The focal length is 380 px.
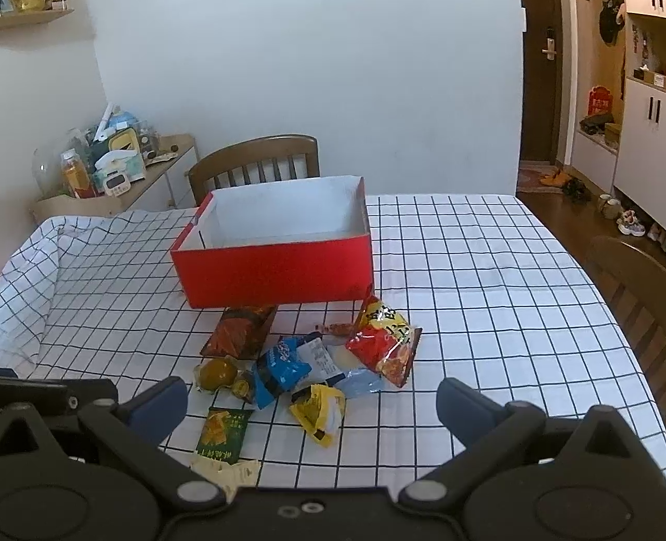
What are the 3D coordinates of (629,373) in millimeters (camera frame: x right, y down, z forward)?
(384, 125, 376)

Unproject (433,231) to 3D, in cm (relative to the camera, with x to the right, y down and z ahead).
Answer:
(18.6, -7.3, 69.6)

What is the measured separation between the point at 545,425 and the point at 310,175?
51.60 inches

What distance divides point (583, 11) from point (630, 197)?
1513 mm

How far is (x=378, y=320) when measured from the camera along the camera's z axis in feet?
1.35

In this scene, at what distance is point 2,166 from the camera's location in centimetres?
75.3

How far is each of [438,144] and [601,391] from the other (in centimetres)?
121.1

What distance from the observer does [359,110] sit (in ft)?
4.40

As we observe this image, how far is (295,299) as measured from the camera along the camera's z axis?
1.817ft

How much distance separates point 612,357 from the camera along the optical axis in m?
0.40

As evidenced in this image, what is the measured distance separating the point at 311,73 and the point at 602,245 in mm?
1095

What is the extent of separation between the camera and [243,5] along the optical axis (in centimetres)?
111.1

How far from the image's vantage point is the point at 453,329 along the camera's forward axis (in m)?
0.49

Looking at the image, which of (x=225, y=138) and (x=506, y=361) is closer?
(x=506, y=361)

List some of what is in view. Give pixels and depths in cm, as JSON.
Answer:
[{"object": "doorway", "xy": [540, 51], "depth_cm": 244.2}]

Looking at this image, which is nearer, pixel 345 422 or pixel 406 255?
pixel 345 422

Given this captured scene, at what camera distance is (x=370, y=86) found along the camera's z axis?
1.28 meters

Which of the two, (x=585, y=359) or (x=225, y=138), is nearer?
(x=585, y=359)
